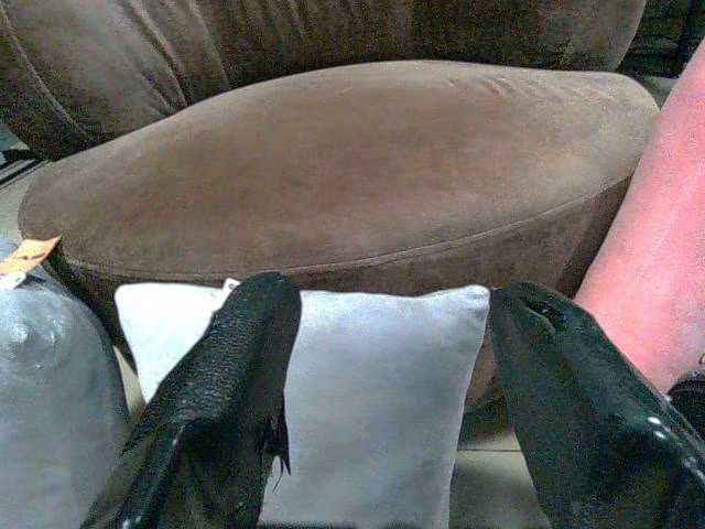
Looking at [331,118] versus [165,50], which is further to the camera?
[165,50]

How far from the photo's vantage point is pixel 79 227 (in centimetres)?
41.5

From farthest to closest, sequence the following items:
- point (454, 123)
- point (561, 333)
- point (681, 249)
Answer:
point (454, 123) → point (681, 249) → point (561, 333)

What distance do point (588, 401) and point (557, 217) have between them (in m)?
0.348

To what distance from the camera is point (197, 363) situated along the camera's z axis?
66 millimetres

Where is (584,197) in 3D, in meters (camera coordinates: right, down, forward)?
(0.196, -0.056, 0.382)

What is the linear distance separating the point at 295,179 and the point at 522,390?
334 millimetres

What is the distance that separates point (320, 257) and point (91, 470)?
28.9 cm

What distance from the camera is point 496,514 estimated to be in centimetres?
54.9

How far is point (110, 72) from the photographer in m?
0.593

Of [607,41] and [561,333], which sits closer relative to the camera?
[561,333]

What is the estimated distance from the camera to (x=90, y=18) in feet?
1.884

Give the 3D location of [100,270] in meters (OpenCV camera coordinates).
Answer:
(-0.222, 0.006, 0.394)

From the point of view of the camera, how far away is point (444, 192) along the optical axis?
0.373m

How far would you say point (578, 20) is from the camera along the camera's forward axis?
56.6 centimetres

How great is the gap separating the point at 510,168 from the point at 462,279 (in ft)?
0.352

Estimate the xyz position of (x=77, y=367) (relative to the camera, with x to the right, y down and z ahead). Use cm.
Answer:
(-23.0, 8.6, 37.3)

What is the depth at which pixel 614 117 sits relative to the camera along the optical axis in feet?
1.498

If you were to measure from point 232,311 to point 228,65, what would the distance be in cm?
76.2

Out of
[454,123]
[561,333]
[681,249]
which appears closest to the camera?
[561,333]

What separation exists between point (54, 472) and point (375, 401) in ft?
0.977

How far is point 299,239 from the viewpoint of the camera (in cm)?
36.1

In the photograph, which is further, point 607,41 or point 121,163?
point 607,41
